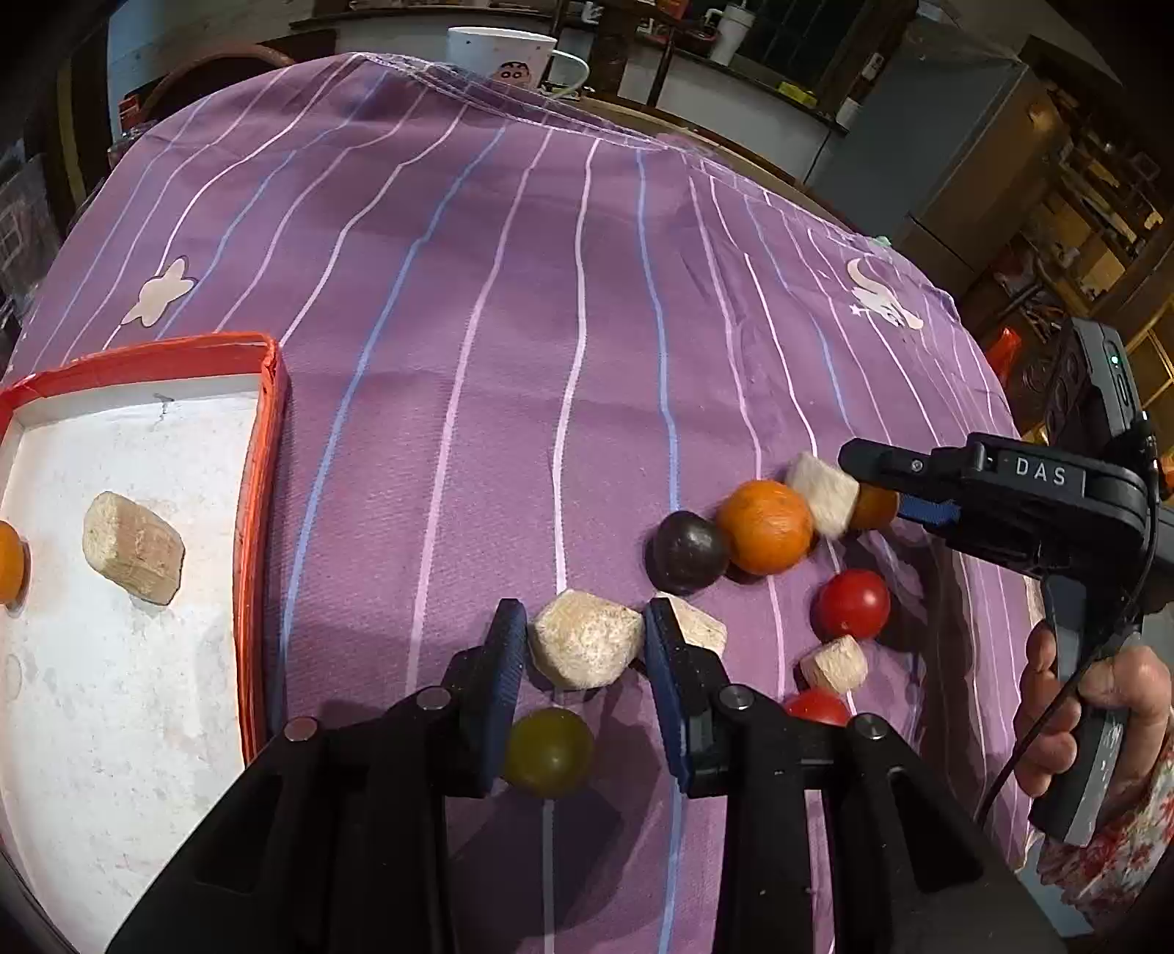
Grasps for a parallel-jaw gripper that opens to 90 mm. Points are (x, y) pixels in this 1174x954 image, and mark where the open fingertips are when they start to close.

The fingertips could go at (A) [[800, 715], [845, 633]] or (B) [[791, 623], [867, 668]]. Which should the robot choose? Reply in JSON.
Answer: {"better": "B", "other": "too_narrow"}

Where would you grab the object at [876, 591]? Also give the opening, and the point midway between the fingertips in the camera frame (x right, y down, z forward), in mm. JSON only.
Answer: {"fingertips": [[789, 649], [856, 691]], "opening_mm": 44, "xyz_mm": [96, 70, 151]}

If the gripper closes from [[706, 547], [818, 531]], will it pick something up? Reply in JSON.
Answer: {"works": false, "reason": "blocked"}

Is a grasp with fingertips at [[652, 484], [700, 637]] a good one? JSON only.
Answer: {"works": true}

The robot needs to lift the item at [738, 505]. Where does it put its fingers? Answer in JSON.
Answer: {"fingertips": [[715, 472], [770, 607]]}

